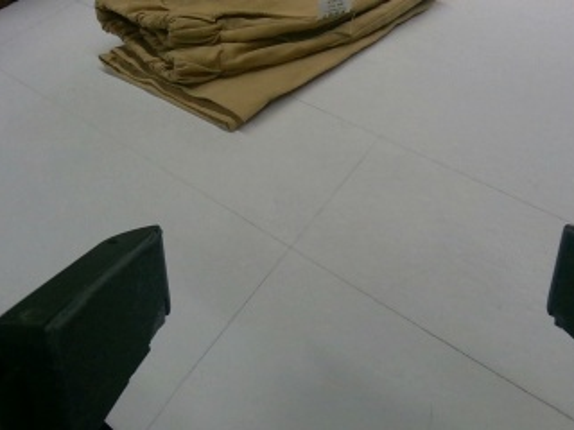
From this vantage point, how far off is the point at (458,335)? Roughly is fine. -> 17cm
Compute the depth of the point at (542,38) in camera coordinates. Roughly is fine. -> 28cm
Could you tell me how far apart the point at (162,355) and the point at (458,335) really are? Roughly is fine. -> 13cm
